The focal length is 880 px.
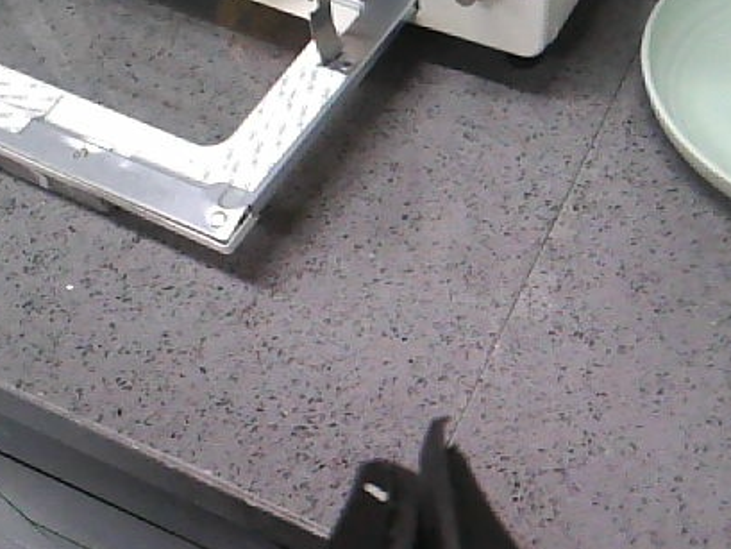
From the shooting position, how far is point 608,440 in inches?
12.73

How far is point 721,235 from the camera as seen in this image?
0.374 metres

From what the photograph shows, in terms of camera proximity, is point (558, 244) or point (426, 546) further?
point (558, 244)

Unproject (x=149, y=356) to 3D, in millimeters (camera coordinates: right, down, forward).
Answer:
(-87, 33, 358)

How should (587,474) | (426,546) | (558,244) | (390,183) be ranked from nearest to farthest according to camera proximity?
(426,546) < (587,474) < (558,244) < (390,183)

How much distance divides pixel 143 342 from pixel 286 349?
0.059 meters

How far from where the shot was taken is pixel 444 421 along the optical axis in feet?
1.048

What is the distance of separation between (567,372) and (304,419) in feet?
0.341

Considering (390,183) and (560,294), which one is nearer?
(560,294)

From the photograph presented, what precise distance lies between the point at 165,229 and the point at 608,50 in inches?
9.36

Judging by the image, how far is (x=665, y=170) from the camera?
1.303ft

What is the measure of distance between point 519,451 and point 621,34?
0.240 meters

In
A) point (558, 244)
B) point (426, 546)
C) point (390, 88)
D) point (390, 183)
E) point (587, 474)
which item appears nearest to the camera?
point (426, 546)

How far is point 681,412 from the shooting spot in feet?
1.077

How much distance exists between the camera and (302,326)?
1.188 feet

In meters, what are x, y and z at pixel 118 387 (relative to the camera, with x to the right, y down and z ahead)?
(-0.097, 0.044, 0.351)

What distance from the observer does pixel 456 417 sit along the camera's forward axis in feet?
1.096

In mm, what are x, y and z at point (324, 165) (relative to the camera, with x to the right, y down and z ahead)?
(-19, -51, 414)

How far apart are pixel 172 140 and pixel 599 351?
19.9cm

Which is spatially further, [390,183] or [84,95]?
[84,95]

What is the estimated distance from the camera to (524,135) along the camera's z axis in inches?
16.40

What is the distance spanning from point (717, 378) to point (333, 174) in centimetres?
18.9

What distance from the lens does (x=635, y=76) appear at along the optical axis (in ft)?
1.423
